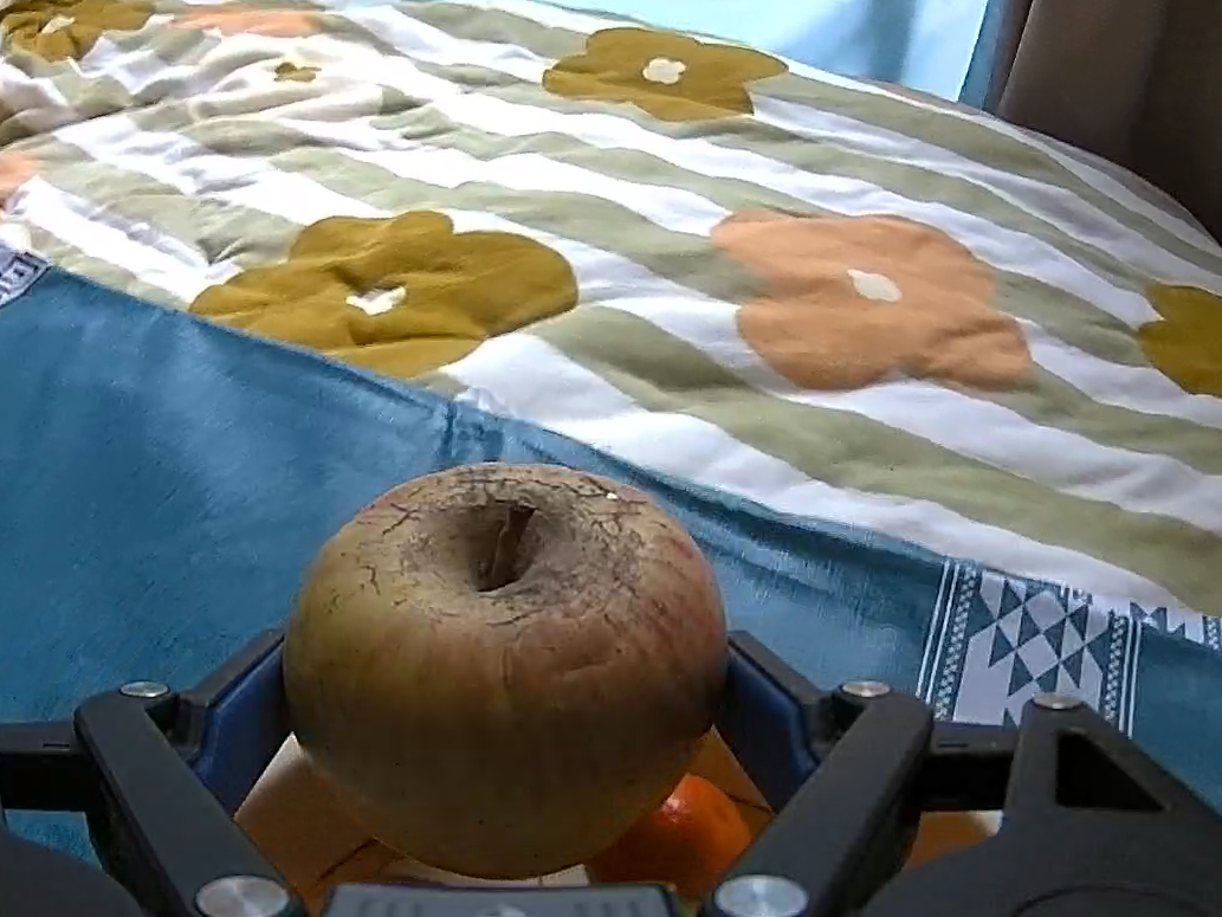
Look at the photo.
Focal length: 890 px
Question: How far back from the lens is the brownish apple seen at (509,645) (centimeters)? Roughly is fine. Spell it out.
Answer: Ten centimetres

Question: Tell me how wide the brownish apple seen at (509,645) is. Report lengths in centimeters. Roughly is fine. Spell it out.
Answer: Six centimetres

